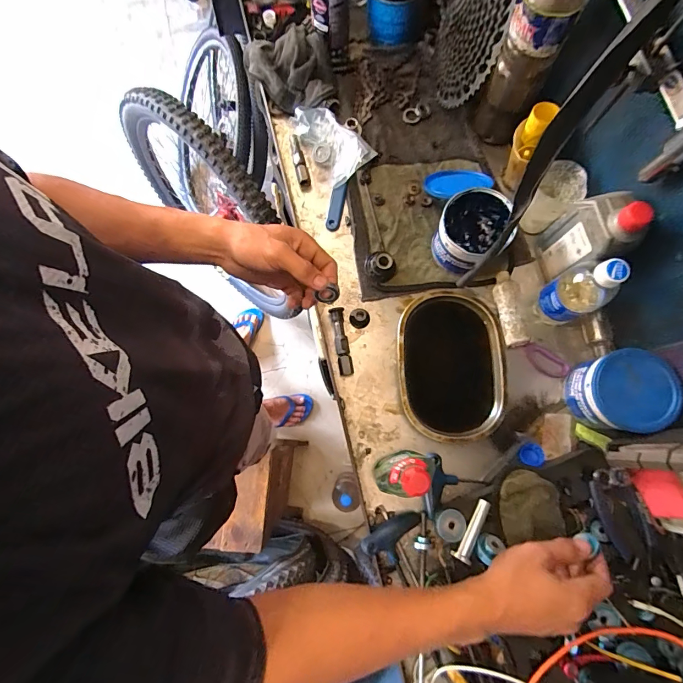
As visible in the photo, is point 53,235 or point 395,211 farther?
point 395,211

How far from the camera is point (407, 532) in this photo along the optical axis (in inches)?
20.91

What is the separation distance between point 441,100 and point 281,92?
0.914 feet

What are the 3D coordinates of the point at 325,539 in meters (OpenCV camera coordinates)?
(-0.046, 0.586, 1.134)

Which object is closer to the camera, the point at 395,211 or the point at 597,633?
the point at 597,633

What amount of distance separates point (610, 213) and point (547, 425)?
0.963ft

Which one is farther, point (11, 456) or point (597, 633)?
point (597, 633)

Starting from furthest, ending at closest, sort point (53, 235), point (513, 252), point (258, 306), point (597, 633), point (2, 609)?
point (258, 306)
point (513, 252)
point (597, 633)
point (53, 235)
point (2, 609)

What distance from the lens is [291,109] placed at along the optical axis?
0.666 m

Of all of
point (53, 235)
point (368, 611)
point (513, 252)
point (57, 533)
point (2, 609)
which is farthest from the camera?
point (513, 252)

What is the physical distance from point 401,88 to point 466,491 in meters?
0.685

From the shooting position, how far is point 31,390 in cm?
19.2

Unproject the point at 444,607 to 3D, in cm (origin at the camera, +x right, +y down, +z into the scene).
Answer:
(9.9, 25.7, 37.1)

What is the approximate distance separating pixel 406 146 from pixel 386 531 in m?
0.605

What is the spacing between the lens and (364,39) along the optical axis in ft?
2.317

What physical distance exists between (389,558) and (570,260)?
482 mm

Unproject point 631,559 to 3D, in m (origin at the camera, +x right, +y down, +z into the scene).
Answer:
(0.362, 0.272, 0.479)

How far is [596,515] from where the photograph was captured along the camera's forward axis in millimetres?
491

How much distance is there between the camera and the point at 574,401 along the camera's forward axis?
0.553 metres

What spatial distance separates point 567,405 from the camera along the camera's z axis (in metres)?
0.563

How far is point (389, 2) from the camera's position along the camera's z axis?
62.3cm

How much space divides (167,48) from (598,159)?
211.0cm

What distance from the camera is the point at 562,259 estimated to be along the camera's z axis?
55.9 cm
